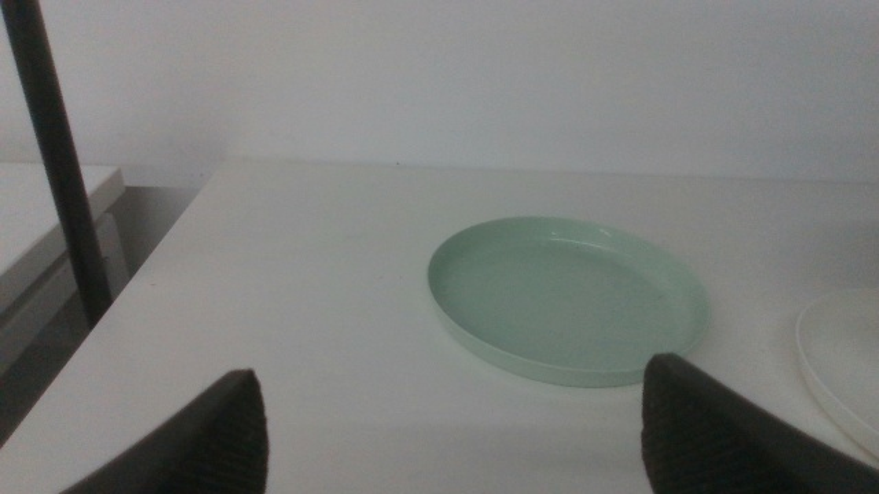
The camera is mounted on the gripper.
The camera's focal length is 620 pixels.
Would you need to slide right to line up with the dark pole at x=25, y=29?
no
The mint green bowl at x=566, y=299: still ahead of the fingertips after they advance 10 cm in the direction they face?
yes
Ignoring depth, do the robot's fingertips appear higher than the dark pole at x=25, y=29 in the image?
no
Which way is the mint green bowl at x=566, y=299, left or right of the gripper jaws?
right
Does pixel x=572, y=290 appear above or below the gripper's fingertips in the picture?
above
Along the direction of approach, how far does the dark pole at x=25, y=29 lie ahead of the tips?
10.1 in
